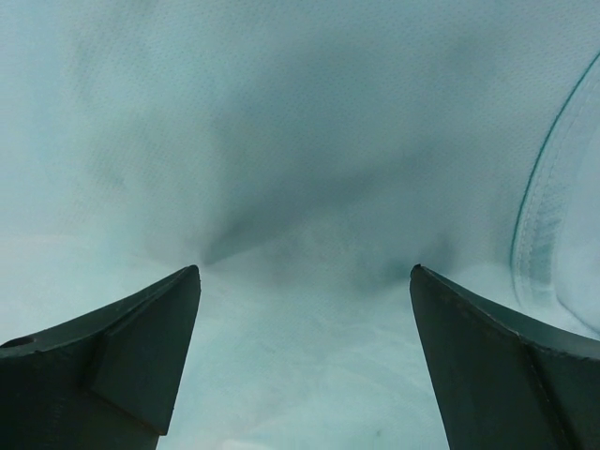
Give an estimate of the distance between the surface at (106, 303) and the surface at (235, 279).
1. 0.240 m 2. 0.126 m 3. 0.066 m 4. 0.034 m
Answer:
3
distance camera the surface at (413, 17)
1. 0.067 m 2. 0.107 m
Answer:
2
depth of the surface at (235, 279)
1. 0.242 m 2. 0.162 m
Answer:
2
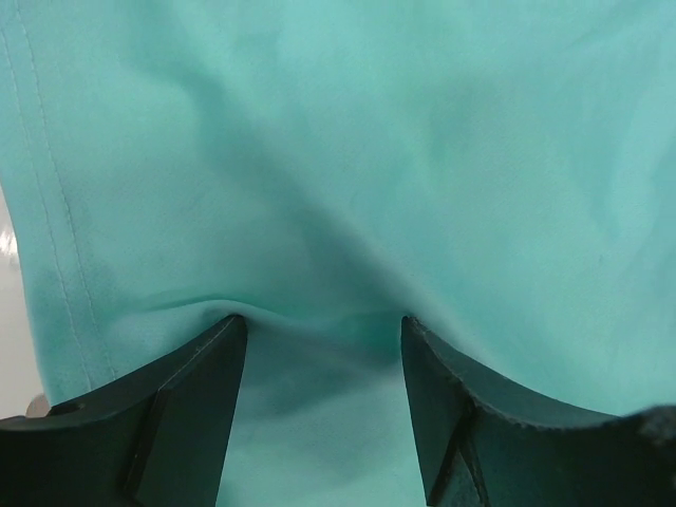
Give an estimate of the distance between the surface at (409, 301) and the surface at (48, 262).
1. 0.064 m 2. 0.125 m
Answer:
2
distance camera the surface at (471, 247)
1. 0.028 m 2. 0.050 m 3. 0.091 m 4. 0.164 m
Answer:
4
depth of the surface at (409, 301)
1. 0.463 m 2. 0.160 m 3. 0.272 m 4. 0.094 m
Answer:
2
